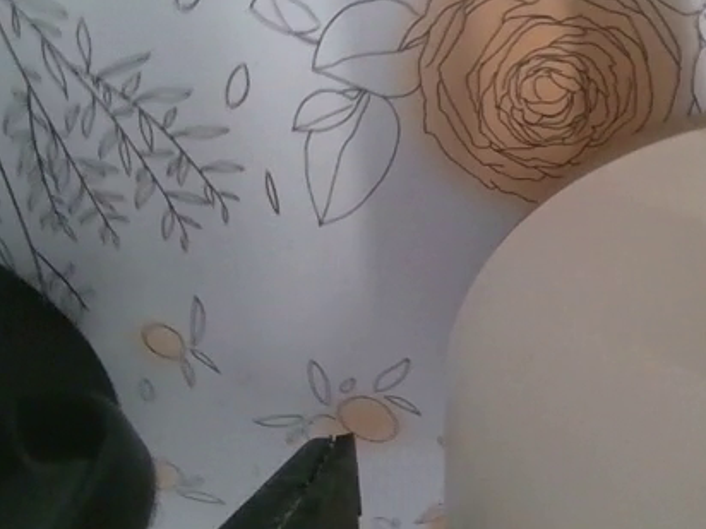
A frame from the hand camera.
- Looking at this photo, what's the depth of the spot at pixel column 316, row 379? No need to be exact.
- Approx. 149 mm.
- Judging by depth only, is the spot at pixel column 365, row 432 nearer to the viewer than the spot at pixel column 425, row 202?
- No.
- Camera distance of the spot at pixel column 311, row 214? No need to be exact.
- Approx. 128 mm.
- In the actual world, the spot at pixel column 518, row 153 is how far from the spot at pixel column 185, row 71? No need to be exact.
- Approx. 53 mm.
- Of the spot at pixel column 335, row 456 and the spot at pixel column 518, row 153, which has the smaller depth?
- The spot at pixel column 335, row 456.
